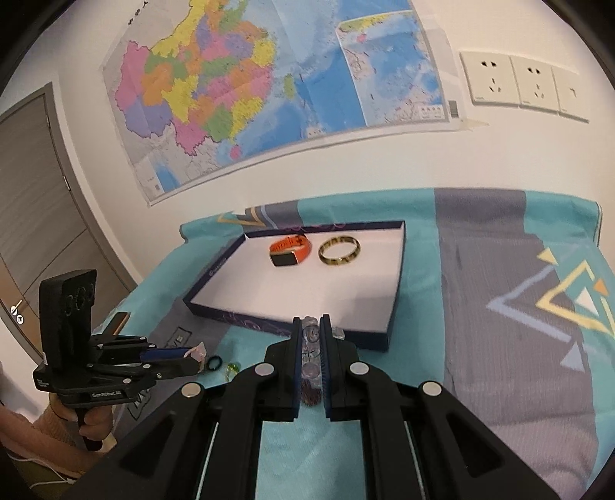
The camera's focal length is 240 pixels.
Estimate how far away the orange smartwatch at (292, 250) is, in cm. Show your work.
Actual size ~ 6.5 cm
Edges: (271, 259), (310, 243)
Apparent size = sqrt((310 - 271)**2 + (259 - 243)**2) = 42 px
Depth = focal length * actual size / apparent size = 240 * 6.5 / 42 = 37.1 cm
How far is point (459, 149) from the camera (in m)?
0.28
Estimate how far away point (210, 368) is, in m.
0.24
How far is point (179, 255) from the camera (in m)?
0.56
